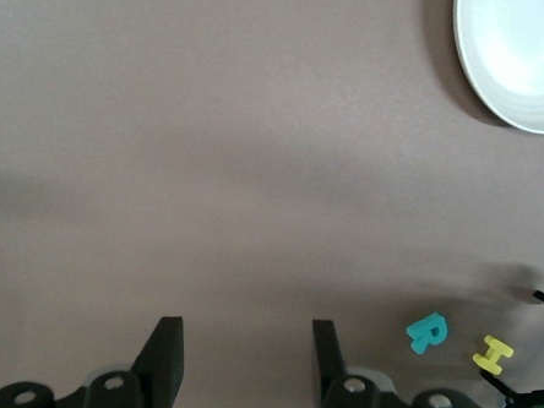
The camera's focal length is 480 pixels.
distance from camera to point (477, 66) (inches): 14
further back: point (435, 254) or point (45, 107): point (435, 254)
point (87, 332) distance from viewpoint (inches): 13
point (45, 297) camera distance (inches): 13
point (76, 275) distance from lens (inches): 13
